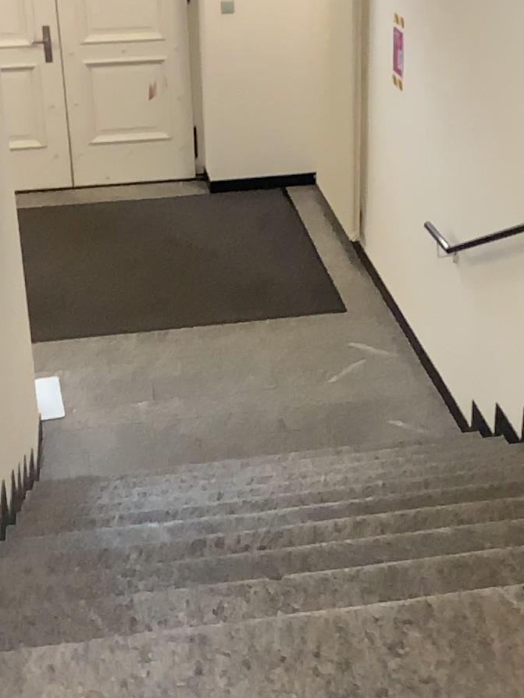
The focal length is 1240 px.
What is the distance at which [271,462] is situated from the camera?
4424mm

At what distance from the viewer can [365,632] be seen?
2194mm

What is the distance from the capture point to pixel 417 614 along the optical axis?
2.22m

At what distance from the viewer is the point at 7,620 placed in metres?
2.43

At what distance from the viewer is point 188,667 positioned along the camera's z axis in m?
2.14

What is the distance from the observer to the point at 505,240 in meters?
4.73

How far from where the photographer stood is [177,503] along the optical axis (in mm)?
3783
